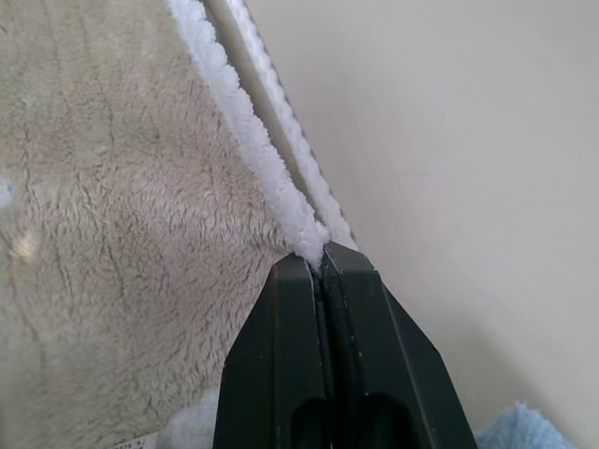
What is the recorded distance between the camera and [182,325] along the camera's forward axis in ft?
0.353

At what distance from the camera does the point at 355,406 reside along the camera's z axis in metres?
0.061

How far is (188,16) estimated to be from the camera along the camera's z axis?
0.350ft

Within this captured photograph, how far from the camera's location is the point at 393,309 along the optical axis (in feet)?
0.234

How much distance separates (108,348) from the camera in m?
0.108

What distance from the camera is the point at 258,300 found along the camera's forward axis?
76mm

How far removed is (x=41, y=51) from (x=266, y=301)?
0.115 m

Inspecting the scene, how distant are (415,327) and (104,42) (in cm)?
12.1

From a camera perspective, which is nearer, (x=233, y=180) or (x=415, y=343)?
(x=415, y=343)

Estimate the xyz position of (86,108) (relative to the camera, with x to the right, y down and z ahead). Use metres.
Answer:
(-0.061, -0.033, 0.125)

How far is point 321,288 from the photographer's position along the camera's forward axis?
0.270 feet

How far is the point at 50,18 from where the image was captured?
0.137 meters

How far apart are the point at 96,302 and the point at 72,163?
4.0 centimetres

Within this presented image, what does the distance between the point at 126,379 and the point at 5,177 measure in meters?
0.068

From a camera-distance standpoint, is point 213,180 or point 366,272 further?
point 213,180

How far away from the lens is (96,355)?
108 millimetres

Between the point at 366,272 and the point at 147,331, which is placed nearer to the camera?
the point at 366,272

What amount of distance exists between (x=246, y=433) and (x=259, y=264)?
0.182 feet

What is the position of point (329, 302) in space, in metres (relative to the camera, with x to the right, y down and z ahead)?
(0.005, 0.013, 0.076)

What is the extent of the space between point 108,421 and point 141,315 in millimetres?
26

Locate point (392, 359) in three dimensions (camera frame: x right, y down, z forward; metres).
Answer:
(0.013, 0.019, 0.064)
